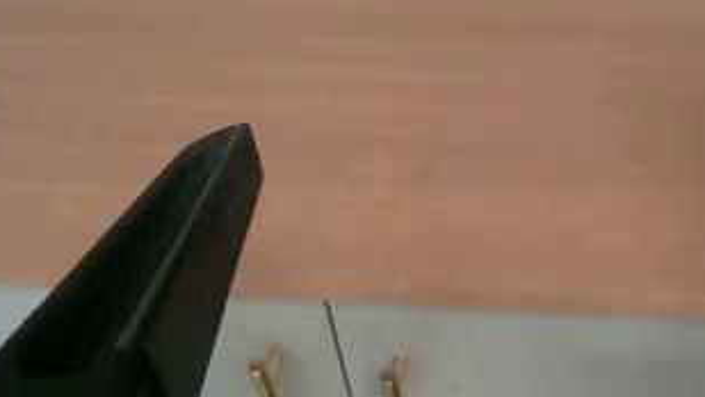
(1) Would the spot at (544, 103) be farther from the viewpoint than the spot at (573, 272)? (Y/N)
Solution: Y.
(2) Is the spot at (446, 133) more distant from the camera than 28 cm? (Y/N)
Solution: Y.
(3) So is the spot at (359, 83) further from the camera than 20 cm, would you say? (Y/N)
Solution: Y.
(4) Range to the spot at (678, 60)?
Solution: Around 47.4 cm.
(5) the depth at the spot at (345, 220)?
Solution: Around 40.2 cm.
(6) Compute the depth of the spot at (628, 65) in camera coordinates.
Solution: Around 47.6 cm.
(7) Checking: how far is the spot at (345, 220) from the spot at (678, 60)?
Solution: Around 25.7 cm.
